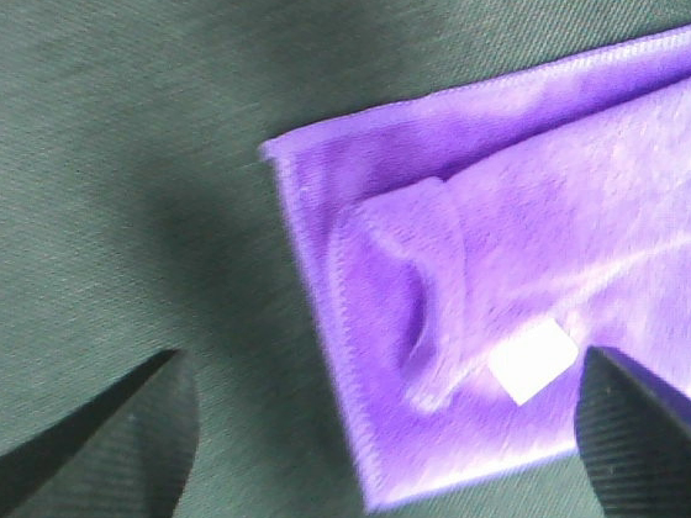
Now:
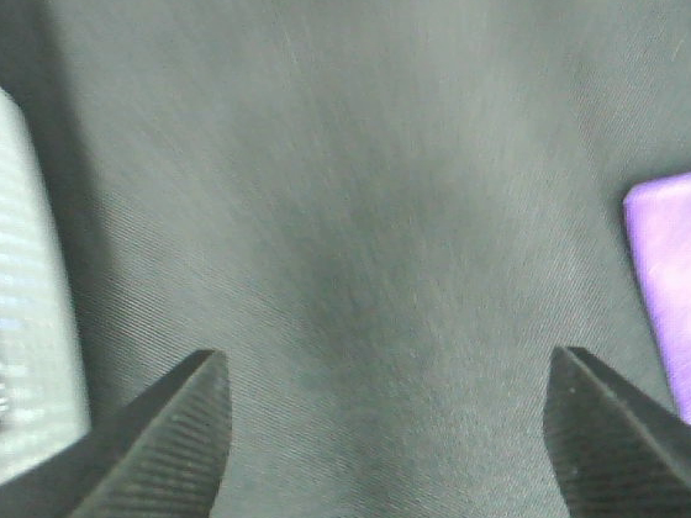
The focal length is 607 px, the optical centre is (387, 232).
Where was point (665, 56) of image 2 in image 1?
out of view
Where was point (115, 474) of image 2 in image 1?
on the gripper
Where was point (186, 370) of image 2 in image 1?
on the gripper
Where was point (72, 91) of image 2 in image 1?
out of view
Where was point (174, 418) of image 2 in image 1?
on the gripper
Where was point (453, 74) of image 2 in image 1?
out of view
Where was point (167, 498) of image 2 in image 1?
on the gripper
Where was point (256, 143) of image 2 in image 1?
out of view
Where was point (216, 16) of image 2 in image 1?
out of view
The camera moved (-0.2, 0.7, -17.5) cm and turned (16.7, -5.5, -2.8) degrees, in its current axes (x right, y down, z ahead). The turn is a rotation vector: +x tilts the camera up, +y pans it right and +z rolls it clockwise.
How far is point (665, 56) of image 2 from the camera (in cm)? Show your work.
Same point in image 1: out of view, so can't triangulate
Depth ~ 41.7 cm
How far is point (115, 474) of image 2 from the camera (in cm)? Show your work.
Same point in image 1: it moves with the camera, so can't triangulate
Depth ~ 7.5 cm
